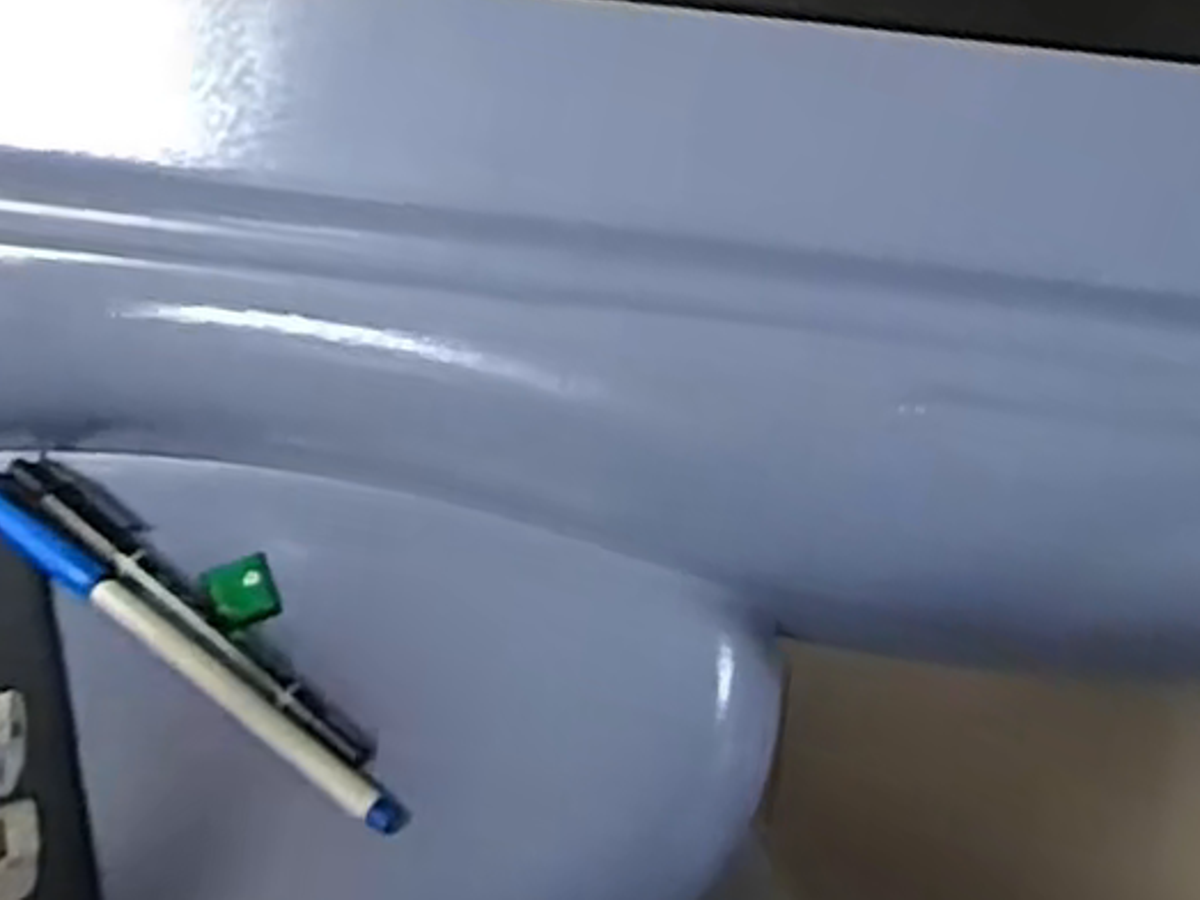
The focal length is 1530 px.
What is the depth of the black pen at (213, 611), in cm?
45.7
